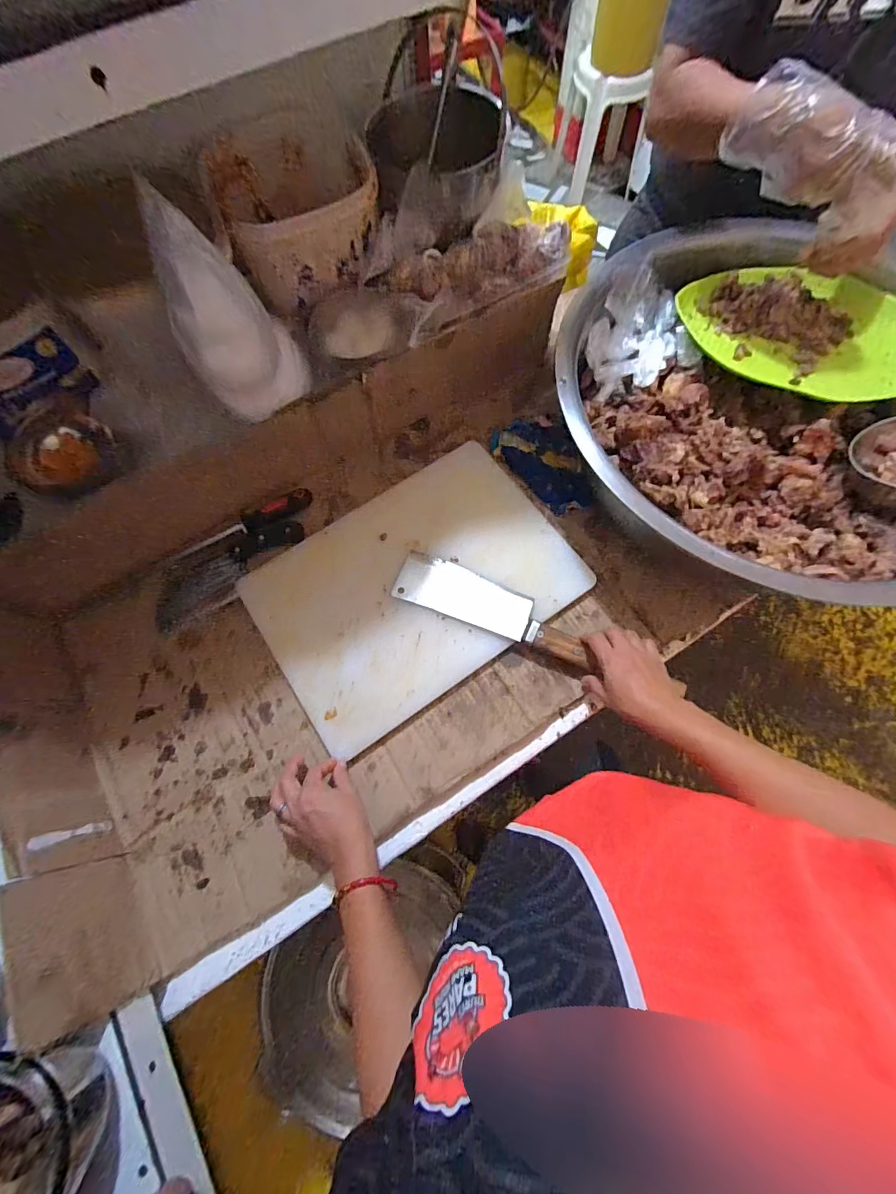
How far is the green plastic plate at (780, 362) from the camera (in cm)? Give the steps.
Opposite edges: (675, 306), (895, 351)
True size ≈ 33.3 cm
Size in pixels = √((895 - 675)² + (351 - 306)²) = 225 px
Focal length ≈ 450 px
Distance = focal length · true size / size in pixels = 450 · 33.3 / 225 = 66.6 cm
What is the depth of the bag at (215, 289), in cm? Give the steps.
Opposite edges: (134, 179), (311, 387)
True size ≈ 31.4 cm
Size in pixels = √((311 - 134)² + (387 - 179)²) = 273 px
Distance = focal length · true size / size in pixels = 450 · 31.4 / 273 = 51.8 cm
